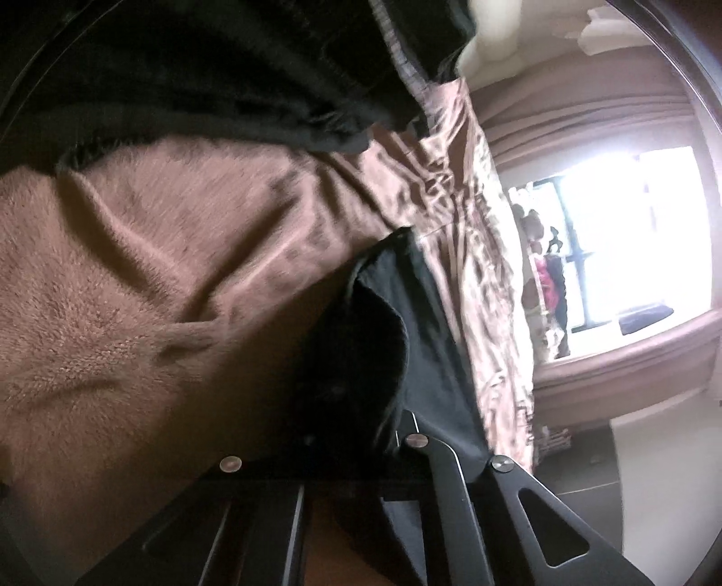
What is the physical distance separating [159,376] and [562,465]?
2388mm

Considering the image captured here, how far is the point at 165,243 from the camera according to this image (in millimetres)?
89

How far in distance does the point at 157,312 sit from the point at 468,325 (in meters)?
0.424

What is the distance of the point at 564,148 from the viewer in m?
1.047

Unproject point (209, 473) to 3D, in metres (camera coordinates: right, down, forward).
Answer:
(-0.044, 0.047, 0.062)

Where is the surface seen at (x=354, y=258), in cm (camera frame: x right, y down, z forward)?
(-0.5, -4.0, 21.0)

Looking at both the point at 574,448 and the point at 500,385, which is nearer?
the point at 500,385

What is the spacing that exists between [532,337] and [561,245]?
0.923 metres

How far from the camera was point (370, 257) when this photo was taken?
21.8 centimetres

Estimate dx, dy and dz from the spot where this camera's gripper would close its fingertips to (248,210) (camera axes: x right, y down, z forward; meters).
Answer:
(-0.061, -0.089, 0.003)

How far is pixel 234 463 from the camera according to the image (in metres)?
0.067

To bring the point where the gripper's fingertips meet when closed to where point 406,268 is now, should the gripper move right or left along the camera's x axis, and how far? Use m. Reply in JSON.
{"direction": "right", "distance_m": 0.042}

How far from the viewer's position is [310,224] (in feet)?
0.570

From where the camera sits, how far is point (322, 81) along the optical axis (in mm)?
89

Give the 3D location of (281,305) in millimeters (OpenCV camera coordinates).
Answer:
(-41, -3, 140)

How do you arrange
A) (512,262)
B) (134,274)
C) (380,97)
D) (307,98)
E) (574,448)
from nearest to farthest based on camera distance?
1. (134,274)
2. (307,98)
3. (380,97)
4. (512,262)
5. (574,448)

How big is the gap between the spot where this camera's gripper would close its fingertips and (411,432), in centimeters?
4.9

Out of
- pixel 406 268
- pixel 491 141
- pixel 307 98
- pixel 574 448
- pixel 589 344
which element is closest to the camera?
pixel 307 98

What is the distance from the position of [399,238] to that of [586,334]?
9.546 feet

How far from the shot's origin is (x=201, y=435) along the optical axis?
0.087 metres

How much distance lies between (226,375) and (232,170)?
0.109 m

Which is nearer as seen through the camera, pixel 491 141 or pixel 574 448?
pixel 491 141

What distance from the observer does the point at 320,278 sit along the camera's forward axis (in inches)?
6.74

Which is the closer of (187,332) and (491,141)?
(187,332)

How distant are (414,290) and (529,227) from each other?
5.088 ft

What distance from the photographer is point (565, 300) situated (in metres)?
1.592

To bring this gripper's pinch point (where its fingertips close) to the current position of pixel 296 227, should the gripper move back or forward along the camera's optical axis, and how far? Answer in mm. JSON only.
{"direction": "forward", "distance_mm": 29}
